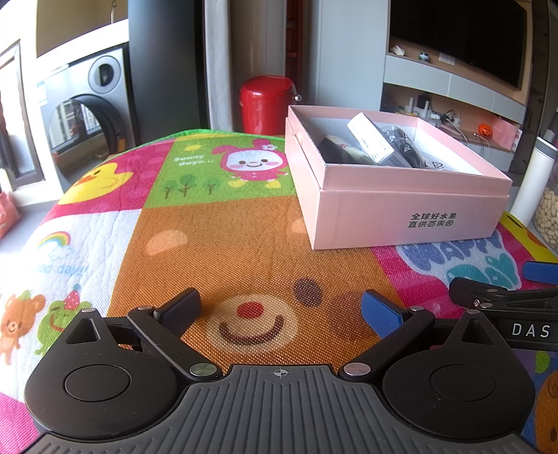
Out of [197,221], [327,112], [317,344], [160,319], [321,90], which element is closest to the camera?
[160,319]

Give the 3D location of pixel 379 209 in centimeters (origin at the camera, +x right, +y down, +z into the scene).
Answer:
(7.0, -1.4, 17.2)

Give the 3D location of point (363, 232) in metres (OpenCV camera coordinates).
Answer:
(0.061, 0.002, 0.184)

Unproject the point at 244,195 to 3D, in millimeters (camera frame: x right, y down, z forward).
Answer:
(-35, -34, 255)

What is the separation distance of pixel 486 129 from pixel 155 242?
273.3 centimetres

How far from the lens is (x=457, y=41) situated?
1213 mm

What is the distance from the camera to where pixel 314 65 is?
1.36 m

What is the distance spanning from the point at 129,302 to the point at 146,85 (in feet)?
3.75

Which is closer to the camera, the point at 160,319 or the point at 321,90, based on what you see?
the point at 160,319

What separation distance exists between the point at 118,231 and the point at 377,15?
1.74 m

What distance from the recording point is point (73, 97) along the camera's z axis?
0.81 metres

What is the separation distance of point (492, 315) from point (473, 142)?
228.1 centimetres

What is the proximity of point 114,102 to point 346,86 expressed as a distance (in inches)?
51.53

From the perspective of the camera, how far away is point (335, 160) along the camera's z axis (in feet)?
0.76

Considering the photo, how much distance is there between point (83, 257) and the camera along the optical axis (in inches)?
6.80

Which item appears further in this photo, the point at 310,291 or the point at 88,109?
the point at 88,109

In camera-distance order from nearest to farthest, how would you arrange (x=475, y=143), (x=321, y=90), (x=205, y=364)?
(x=205, y=364) < (x=321, y=90) < (x=475, y=143)

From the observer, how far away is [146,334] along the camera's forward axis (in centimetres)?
7.2

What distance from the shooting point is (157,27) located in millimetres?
759

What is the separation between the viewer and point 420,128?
1.022ft

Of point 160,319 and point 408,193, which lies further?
point 408,193

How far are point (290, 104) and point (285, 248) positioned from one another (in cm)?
103.1

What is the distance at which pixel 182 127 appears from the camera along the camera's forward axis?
1071mm
